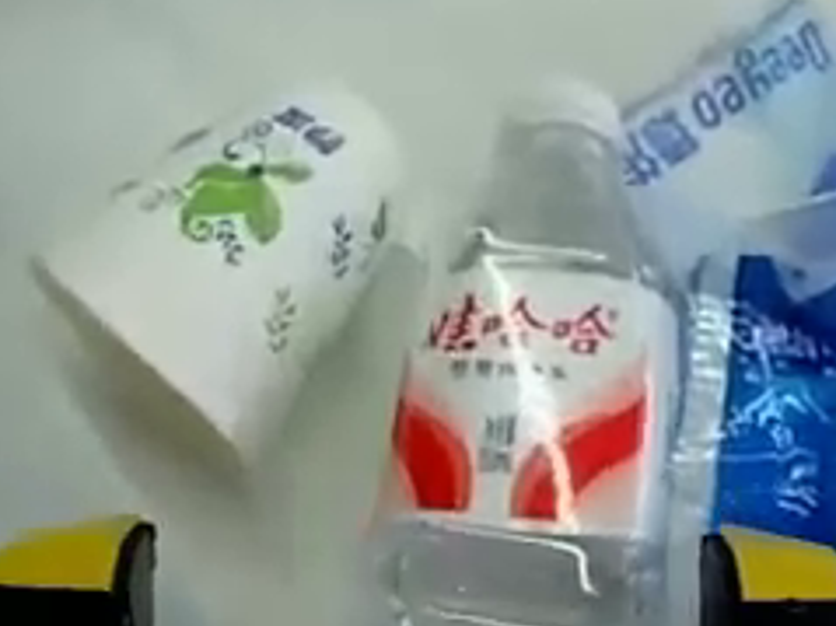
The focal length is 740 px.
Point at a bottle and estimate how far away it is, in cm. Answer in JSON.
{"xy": [519, 522], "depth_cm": 10.7}
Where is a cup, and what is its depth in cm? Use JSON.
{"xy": [218, 271], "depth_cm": 14.3}
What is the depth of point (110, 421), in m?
0.185
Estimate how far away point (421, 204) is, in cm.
21.4
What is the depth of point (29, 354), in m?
0.202
